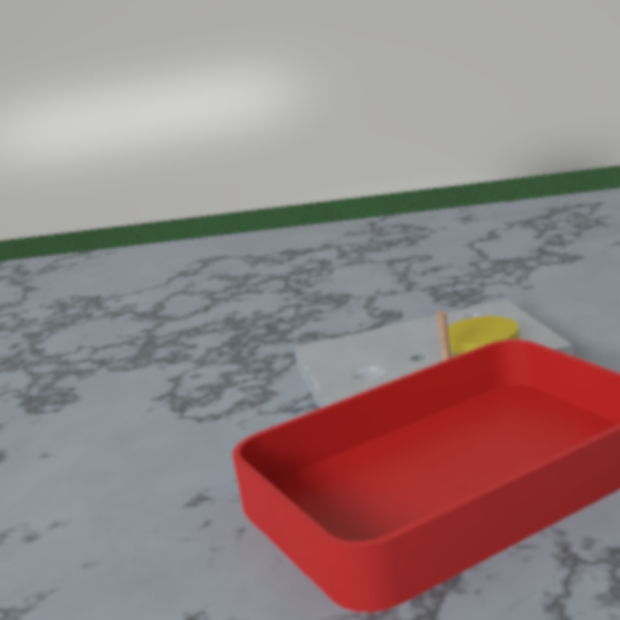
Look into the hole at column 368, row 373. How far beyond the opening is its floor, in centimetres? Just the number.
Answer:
0.3
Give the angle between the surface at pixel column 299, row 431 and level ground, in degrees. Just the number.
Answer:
89
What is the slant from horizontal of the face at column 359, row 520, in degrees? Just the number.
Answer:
0
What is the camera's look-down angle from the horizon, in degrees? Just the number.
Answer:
19
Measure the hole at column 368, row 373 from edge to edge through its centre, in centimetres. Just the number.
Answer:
2.1
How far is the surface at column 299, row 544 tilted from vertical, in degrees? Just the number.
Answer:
0
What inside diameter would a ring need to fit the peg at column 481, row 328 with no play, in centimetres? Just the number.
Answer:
4.8
